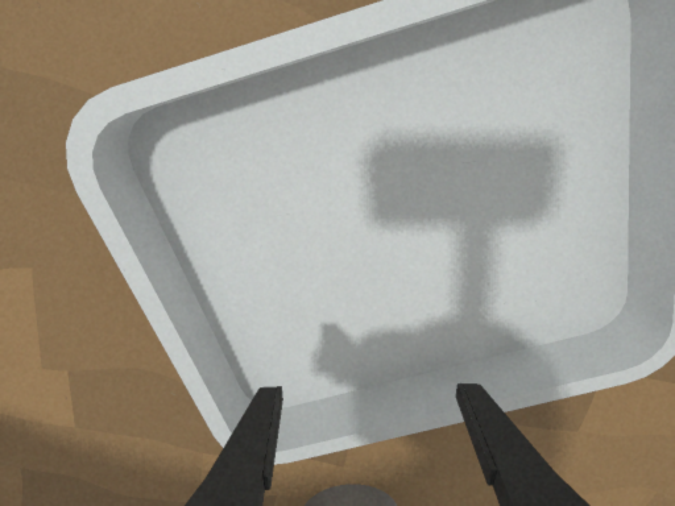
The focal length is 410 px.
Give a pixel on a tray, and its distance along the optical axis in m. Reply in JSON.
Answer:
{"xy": [398, 211], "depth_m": 0.161}

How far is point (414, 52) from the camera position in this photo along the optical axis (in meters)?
0.138

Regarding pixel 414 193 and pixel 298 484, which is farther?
pixel 298 484

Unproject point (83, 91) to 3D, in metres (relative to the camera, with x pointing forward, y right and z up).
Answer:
(0.142, -0.088, 0.056)

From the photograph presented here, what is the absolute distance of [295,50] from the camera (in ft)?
0.375

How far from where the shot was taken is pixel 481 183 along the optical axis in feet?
0.518

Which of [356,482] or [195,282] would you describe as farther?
[356,482]

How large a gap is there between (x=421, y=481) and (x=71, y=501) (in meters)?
0.192

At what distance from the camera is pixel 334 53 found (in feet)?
0.452

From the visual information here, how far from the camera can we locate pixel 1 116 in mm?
145

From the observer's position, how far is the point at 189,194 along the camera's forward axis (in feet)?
0.509

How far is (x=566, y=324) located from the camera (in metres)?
0.186

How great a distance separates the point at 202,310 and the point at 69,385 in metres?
0.080

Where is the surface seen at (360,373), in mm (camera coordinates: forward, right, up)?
(193, 11, -57)

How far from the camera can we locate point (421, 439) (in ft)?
0.708

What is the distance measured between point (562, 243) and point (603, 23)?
0.080m

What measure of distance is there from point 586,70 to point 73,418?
0.873 ft
